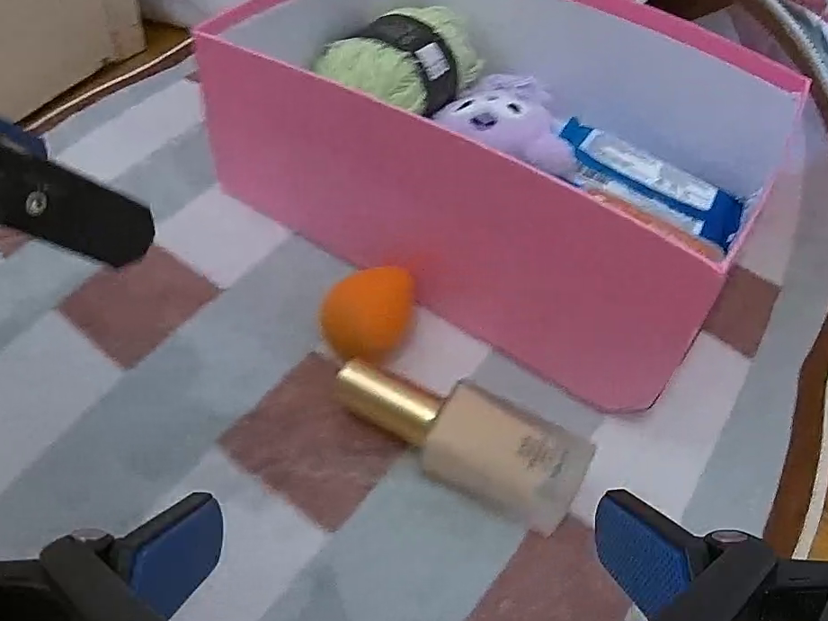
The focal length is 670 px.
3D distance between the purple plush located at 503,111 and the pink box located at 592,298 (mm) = 172
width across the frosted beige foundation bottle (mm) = 41
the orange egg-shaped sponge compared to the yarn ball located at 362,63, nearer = orange egg-shaped sponge
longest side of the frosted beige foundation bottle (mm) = 108
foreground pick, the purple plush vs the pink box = pink box
